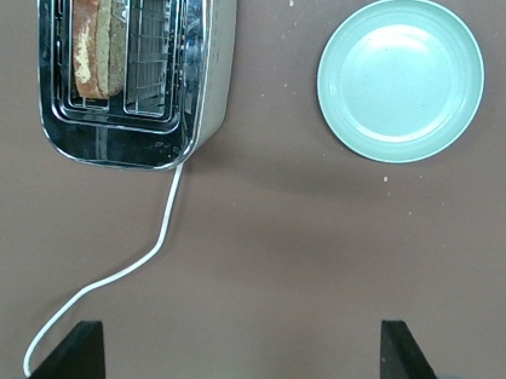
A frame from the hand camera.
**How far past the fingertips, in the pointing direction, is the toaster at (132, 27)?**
11.0 inches

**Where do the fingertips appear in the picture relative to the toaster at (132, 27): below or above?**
below

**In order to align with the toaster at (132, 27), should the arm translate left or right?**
left

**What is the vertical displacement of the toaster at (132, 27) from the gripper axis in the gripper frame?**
up 6.1 inches

